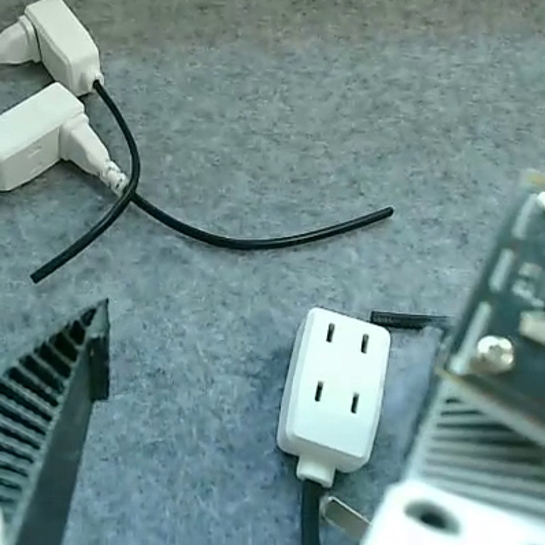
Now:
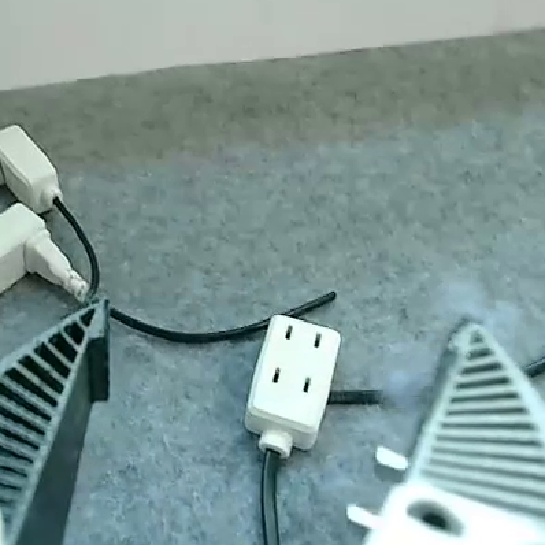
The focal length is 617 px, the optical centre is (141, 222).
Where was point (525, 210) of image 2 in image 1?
out of view
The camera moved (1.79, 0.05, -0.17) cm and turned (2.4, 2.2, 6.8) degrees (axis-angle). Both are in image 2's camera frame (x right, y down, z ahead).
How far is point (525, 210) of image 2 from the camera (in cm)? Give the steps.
Same point in image 1: out of view, so can't triangulate
Depth ≈ 28.1 cm
